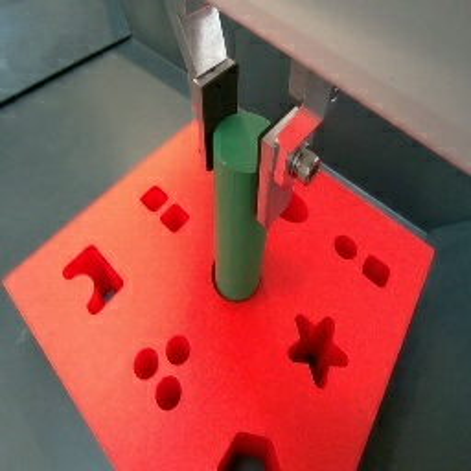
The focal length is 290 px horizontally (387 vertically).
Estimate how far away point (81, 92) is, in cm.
40.2
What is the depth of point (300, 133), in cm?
10.7
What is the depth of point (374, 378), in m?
0.175
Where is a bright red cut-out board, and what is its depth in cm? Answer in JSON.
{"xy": [230, 381], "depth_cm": 17.1}
